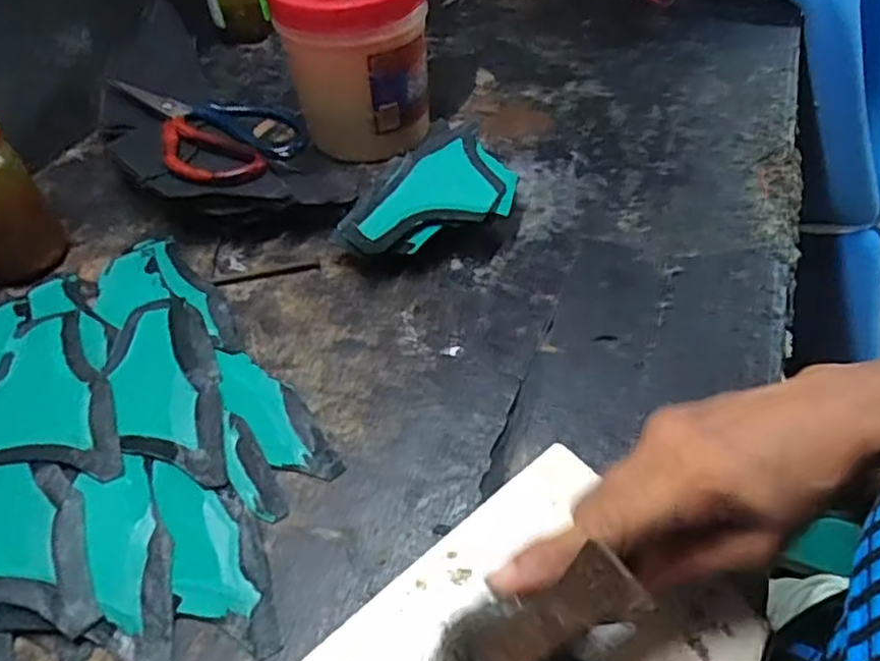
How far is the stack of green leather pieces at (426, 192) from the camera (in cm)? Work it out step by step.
Edge pixels: (334, 240), (512, 170)
Real size: about 14.6 cm
Size in pixels = sqrt((512 - 334)^2 + (240 - 170)^2) = 191 px
Focal length: about 680 px
Distance = focal length * real size / size in pixels = 680 * 14.6 / 191 = 52.0 cm
